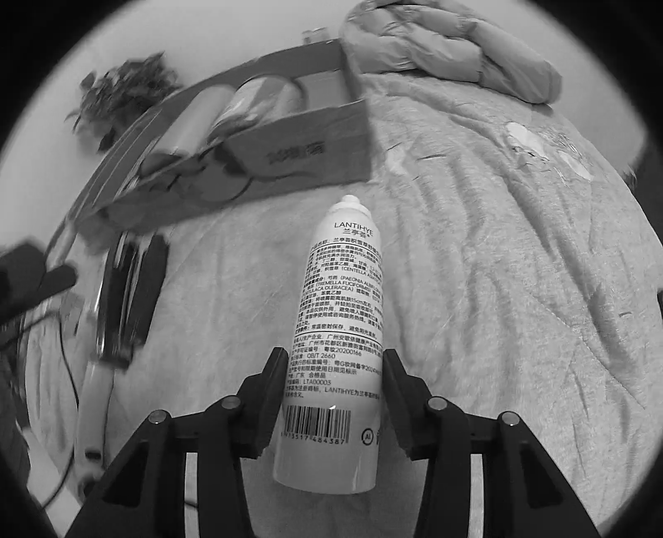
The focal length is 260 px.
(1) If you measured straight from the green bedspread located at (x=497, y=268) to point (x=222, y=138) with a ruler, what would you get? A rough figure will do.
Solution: Approximately 225 mm
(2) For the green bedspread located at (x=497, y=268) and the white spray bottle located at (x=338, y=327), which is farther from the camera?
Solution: The green bedspread
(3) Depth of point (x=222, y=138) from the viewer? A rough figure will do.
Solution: Approximately 162 mm
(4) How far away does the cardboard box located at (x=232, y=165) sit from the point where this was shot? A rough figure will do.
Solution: Approximately 180 mm
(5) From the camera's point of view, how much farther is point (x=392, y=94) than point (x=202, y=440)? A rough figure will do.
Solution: Approximately 213 mm
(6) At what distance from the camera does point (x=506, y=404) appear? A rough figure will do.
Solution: Approximately 107 mm
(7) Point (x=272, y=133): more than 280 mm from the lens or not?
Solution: No
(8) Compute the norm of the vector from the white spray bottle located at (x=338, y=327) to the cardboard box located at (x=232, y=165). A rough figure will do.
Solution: Approximately 160 mm
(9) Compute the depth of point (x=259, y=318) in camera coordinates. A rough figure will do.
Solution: Approximately 167 mm
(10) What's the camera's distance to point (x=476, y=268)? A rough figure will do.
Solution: Approximately 152 mm
